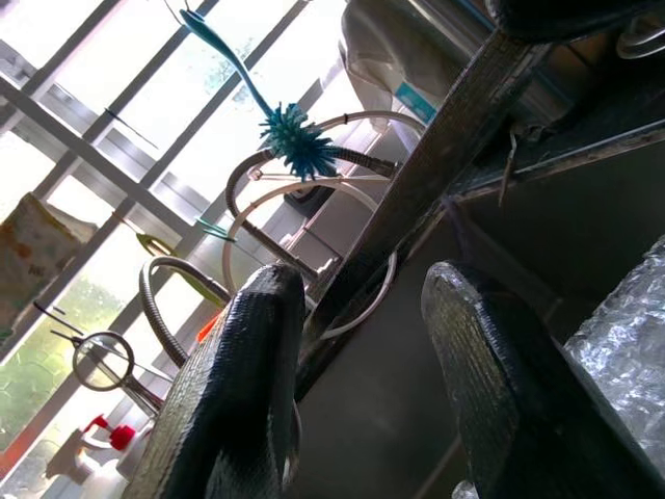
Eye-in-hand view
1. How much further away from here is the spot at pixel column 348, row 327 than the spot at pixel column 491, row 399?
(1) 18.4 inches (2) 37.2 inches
(1) 18.4 inches
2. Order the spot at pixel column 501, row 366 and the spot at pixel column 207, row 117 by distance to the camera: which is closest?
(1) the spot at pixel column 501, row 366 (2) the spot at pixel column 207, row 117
(1) the spot at pixel column 501, row 366
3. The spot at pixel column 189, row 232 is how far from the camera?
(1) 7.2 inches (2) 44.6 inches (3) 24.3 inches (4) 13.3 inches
(3) 24.3 inches
